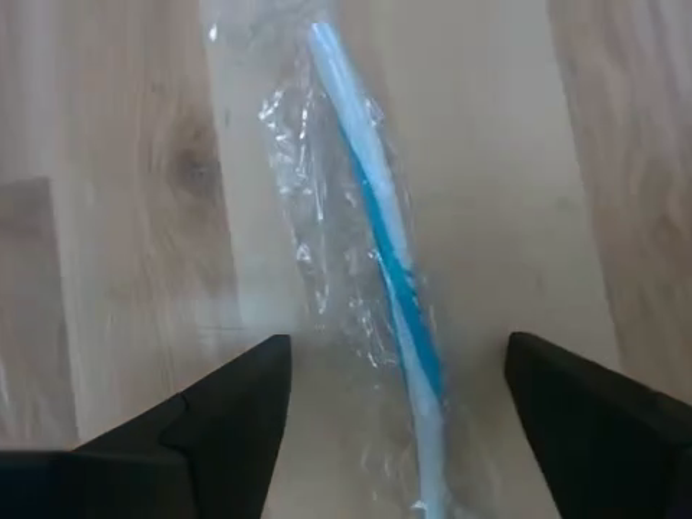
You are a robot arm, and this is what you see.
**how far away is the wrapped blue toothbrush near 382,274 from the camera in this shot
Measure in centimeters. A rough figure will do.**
11

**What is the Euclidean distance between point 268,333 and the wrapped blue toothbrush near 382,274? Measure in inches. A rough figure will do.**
1

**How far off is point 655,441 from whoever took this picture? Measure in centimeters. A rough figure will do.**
6

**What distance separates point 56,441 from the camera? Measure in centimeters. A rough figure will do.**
11

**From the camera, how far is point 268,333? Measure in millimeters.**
109

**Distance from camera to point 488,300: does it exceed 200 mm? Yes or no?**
no

